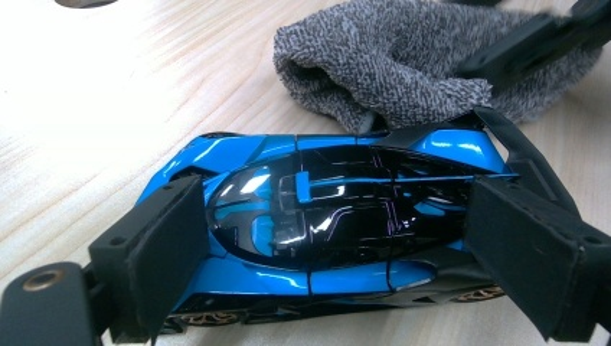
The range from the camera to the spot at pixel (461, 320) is 111 mm.
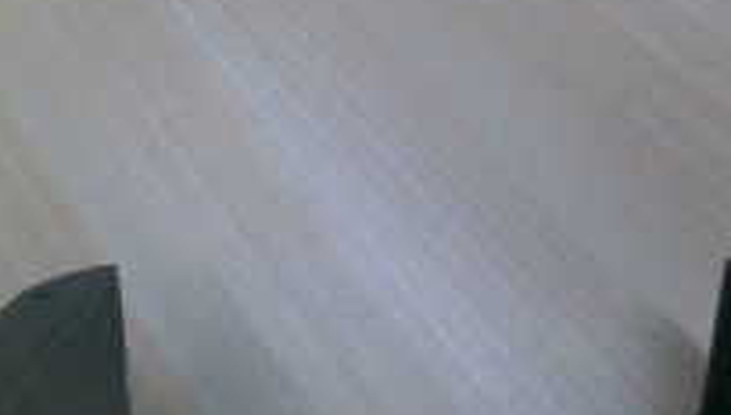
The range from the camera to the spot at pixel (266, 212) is 119 mm.
